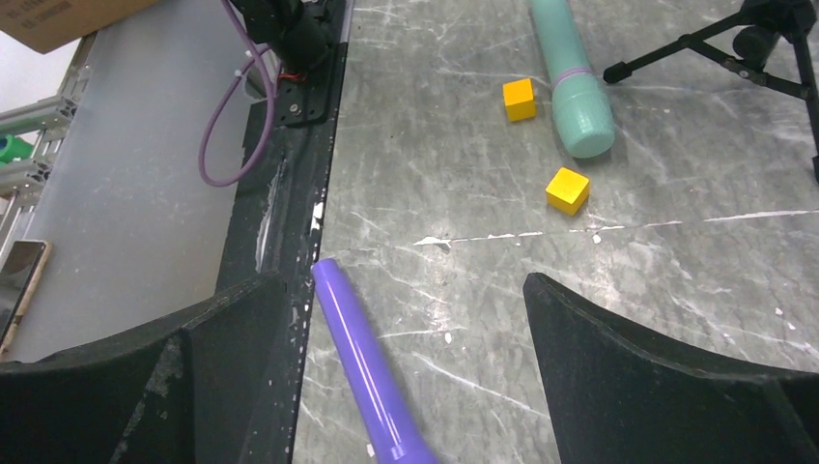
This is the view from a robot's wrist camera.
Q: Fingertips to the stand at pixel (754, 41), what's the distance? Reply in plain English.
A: The gap is 0.303 metres.
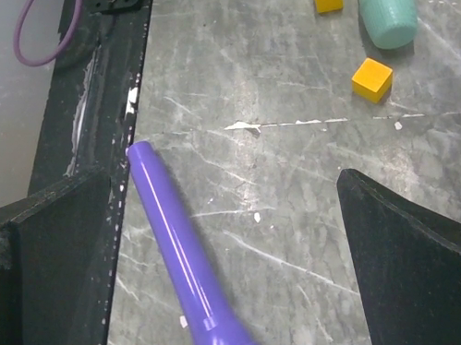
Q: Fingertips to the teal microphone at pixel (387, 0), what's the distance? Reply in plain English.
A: The gap is 0.259 metres.
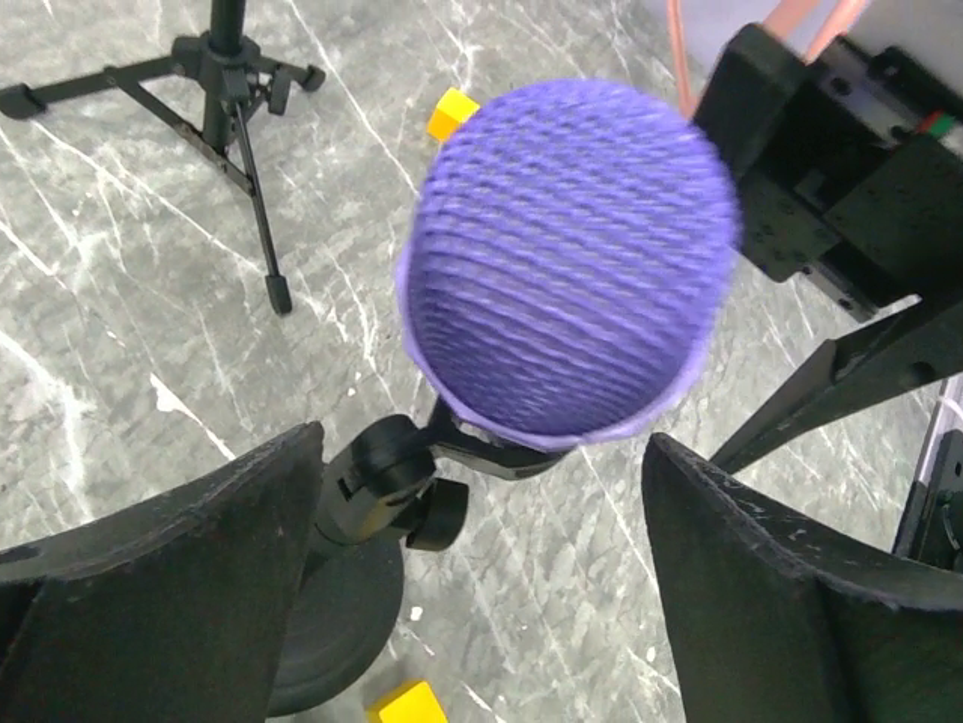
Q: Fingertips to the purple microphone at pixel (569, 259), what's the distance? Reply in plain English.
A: The gap is 0.077 metres.
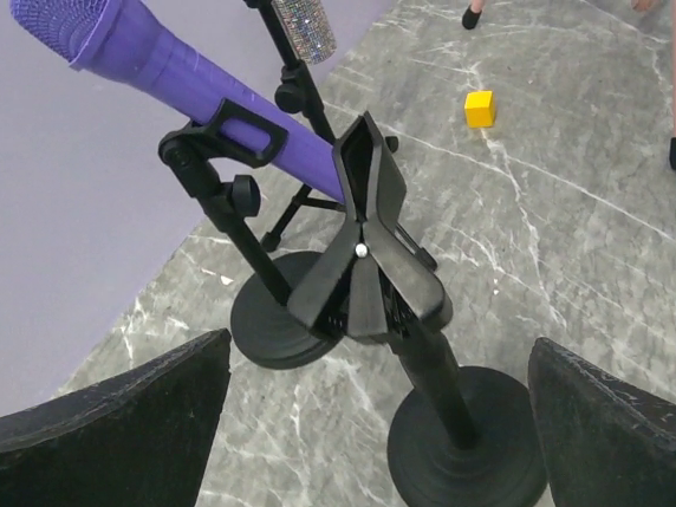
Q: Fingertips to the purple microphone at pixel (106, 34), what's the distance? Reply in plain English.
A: The gap is 0.209 metres.
